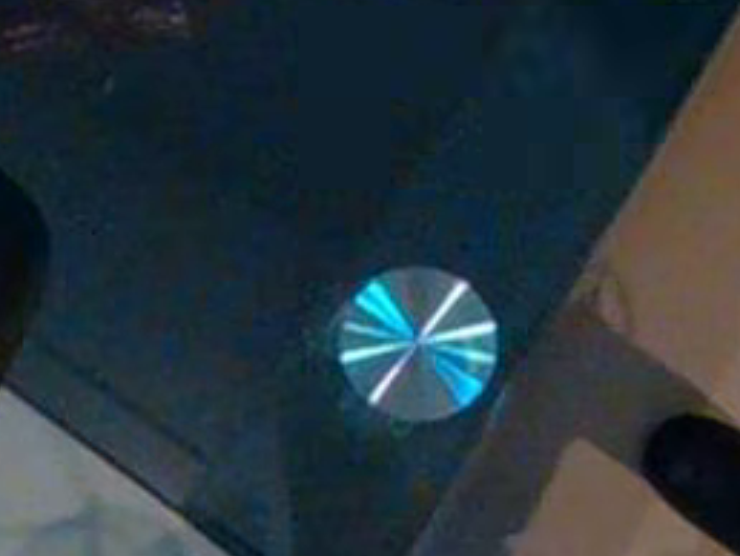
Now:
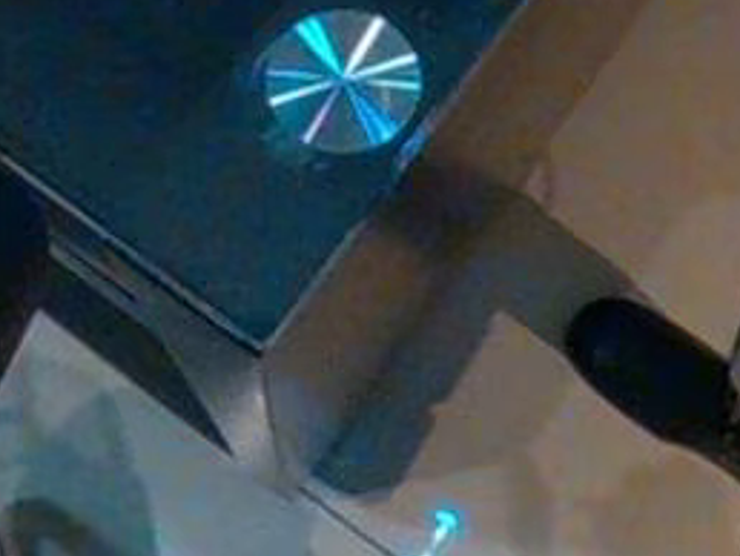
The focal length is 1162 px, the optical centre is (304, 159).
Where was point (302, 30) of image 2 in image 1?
[373, 295]
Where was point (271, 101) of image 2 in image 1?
[344, 361]
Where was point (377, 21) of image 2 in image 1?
[453, 286]
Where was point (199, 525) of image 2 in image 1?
out of view
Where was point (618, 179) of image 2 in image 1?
[683, 292]
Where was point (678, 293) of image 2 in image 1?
out of view
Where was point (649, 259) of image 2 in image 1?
[725, 373]
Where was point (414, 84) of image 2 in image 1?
[492, 353]
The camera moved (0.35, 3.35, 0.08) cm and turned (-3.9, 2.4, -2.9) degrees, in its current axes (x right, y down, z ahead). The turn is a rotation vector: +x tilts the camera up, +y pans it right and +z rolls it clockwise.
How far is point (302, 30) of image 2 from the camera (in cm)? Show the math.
Same point in image 1: (373, 295)
Lens distortion: small
With the camera's turn undone = (373, 295) rotated by (3.9, -2.4, 2.9) degrees = (319, 217)
Shift in y = 217 − 30 = 187 px
Pixels from centre = 217 − 159 = 58 px
Depth = (focal length × move down − pixels from centre × move ahead) / shift = (1162 × 3.35 − 58 × 0.08) / 187 = (3892.7 − 4.64) / 187 = 3888.06 / 187 = 20.8 cm
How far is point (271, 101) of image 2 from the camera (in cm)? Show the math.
Same point in image 1: (344, 361)
Lens distortion: small
With the camera's turn undone = (344, 361) rotated by (3.9, -2.4, 2.9) degrees = (287, 281)
Shift in y = 281 − 101 = 180 px
Pixels from centre = 281 − 159 = 122 px
Depth = (focal length × move down − pixels from centre × move ahead) / shift = (1162 × 3.35 − 122 × 0.08) / 180 = (3892.7 − 9.76) / 180 = 3882.94 / 180 = 21.6 cm
